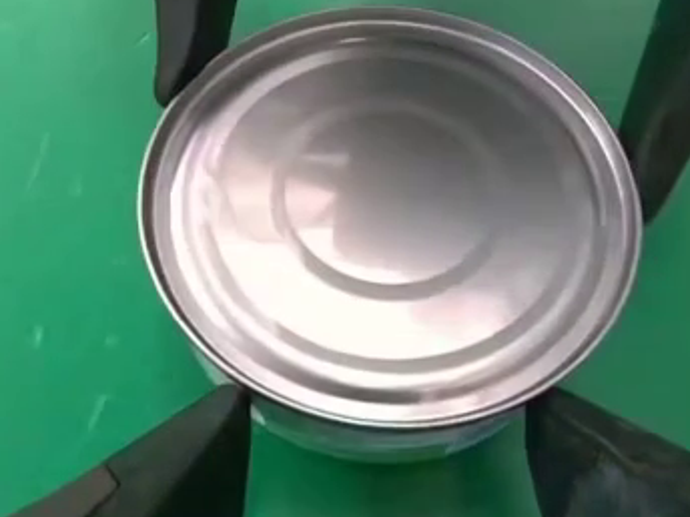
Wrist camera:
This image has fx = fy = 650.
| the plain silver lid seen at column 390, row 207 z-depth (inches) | 4 |
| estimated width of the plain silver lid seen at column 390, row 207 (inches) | 3 |
